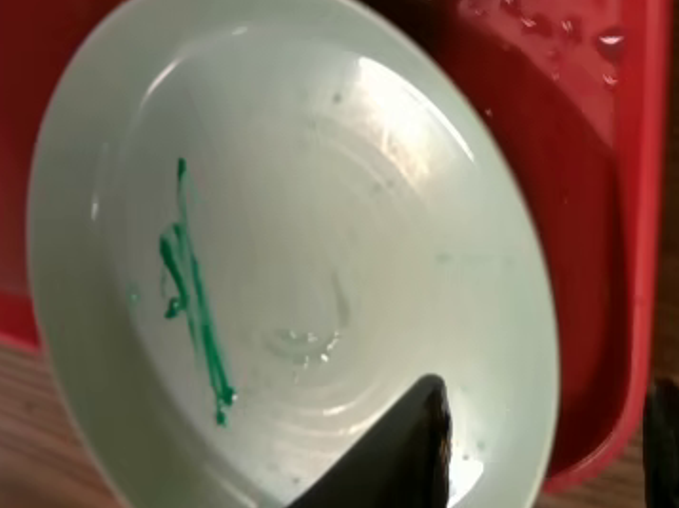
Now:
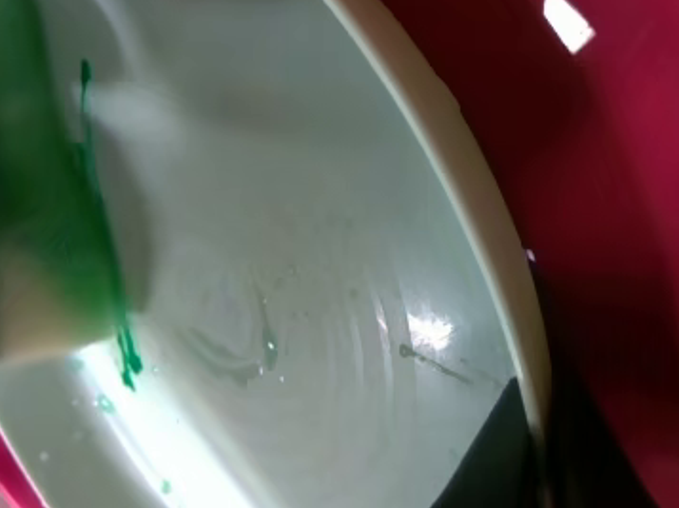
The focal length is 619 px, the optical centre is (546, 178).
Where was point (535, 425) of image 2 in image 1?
on the gripper
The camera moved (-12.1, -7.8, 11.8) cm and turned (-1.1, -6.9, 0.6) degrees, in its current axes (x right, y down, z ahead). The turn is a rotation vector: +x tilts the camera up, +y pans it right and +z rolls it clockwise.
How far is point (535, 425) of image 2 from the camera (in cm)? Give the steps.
In image 1: it moves with the camera, so can't triangulate
Estimated depth ≈ 8.2 cm
